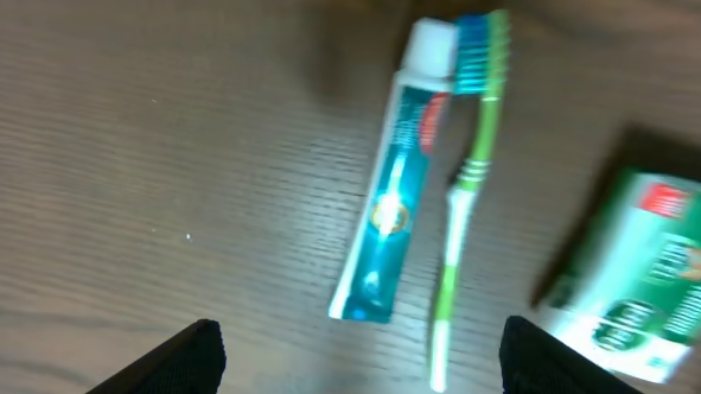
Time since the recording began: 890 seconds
How distant is the spot at x=632, y=354 from the toothpaste at x=396, y=189 (centimetres)? Digits only. -> 12.6
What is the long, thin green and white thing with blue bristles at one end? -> It is a toothbrush.
what is distance of the toothpaste at x=396, y=189 to the camera
Give it in centimetres. Digits only. -> 16.0
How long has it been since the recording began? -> It has been 890 seconds since the recording began.
Estimate the distance between the camera and the spot at x=465, y=361. Give it in centimetres. Digits only. -> 21.0
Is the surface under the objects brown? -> Yes, the surface is brown.
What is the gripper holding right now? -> Nothing
